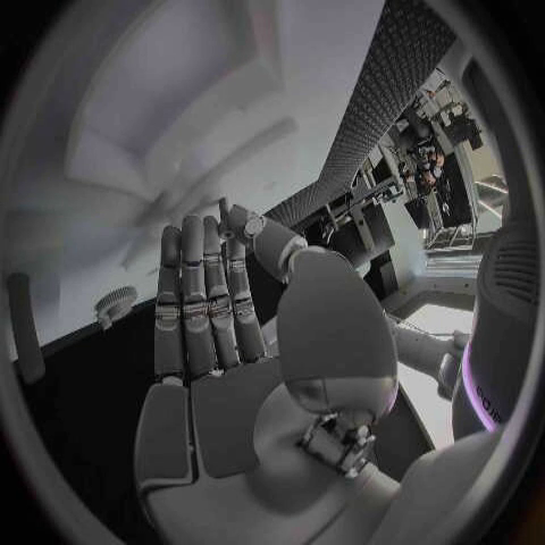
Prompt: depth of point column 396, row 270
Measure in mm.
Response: 2777 mm

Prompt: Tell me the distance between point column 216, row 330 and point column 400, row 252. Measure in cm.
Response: 390.0 cm

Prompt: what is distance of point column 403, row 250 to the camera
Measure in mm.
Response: 2559 mm

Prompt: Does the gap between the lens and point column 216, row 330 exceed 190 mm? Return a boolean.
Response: false

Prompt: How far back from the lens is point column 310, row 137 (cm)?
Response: 11.3 cm

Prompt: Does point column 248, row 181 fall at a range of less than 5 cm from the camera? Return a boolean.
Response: false

